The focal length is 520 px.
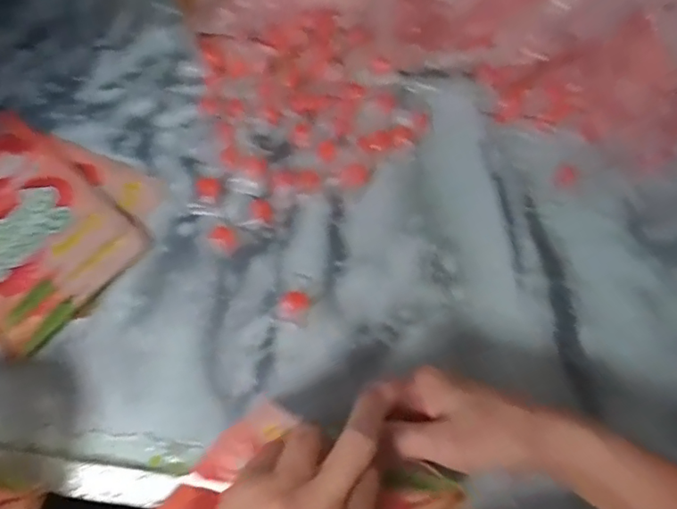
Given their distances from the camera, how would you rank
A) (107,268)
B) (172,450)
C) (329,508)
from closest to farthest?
(329,508), (172,450), (107,268)

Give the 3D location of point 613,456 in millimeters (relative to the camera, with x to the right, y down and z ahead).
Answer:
(154, 114, 317)

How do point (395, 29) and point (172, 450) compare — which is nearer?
point (172, 450)

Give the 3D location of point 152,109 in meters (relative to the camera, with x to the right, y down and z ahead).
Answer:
(-0.202, -0.157, 0.532)

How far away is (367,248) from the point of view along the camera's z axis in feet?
1.620

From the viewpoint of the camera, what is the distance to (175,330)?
453 millimetres

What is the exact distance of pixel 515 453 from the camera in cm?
32.6

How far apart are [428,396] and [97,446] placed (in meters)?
0.279

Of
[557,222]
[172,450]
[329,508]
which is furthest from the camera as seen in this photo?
[557,222]

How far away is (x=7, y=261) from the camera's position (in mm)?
462

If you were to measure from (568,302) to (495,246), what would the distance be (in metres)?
0.078

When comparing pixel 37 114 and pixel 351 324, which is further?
pixel 37 114

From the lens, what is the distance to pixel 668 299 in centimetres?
49.6

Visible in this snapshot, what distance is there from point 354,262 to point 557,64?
0.879 feet

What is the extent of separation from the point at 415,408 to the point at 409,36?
0.335 meters

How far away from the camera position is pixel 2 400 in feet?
1.372

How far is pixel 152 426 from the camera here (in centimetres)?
43.0

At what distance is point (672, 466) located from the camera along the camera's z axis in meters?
0.330

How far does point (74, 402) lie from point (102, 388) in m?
0.025

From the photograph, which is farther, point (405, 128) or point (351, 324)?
point (405, 128)

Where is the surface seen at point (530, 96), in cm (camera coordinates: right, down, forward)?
(19.0, -15.9, 53.2)

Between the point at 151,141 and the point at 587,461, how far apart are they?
459mm

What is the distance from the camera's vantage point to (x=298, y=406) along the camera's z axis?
44.6cm
